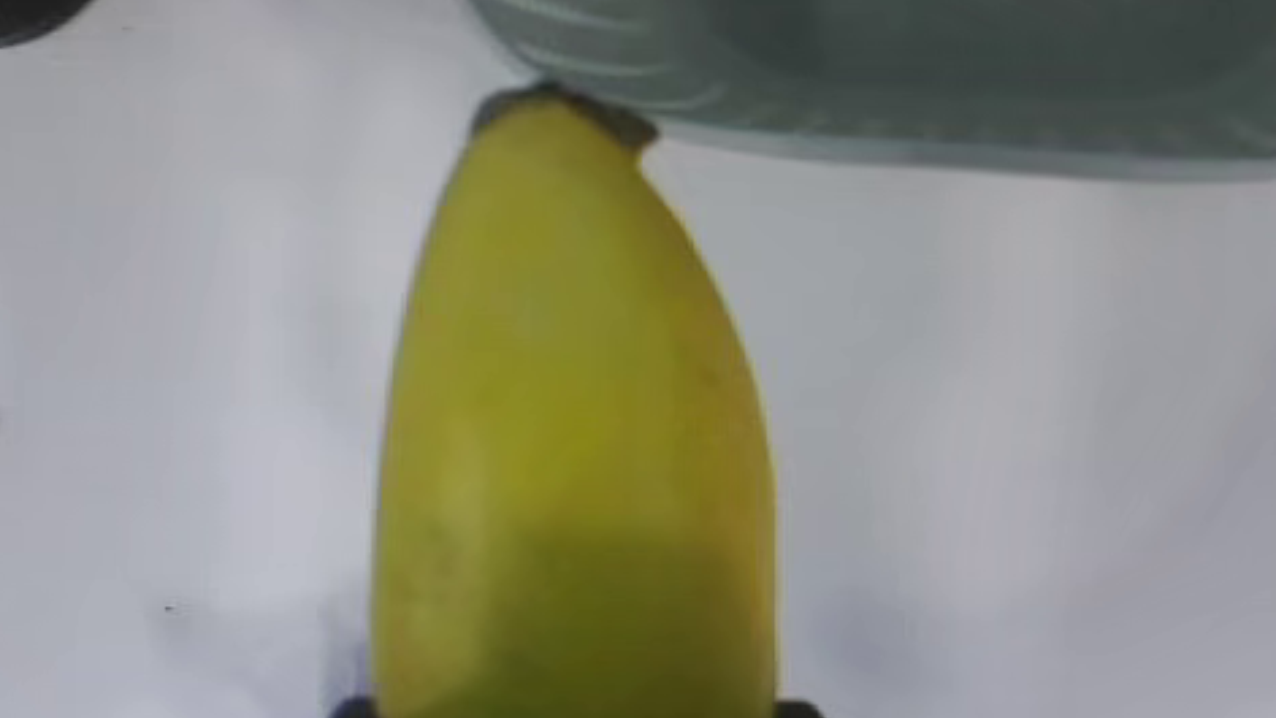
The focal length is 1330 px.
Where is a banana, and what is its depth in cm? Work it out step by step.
Location: (572, 551)
Edges: (375, 623), (773, 623)
Apparent span = 773 − 375 = 398 px
Actual span ≈ 2.9 cm
Depth = focal length × actual span ÷ apparent span = 1330 × 2.9 ÷ 398 = 9.7 cm
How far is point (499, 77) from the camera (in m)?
0.28
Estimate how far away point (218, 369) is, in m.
0.30
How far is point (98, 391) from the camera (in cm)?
31.2
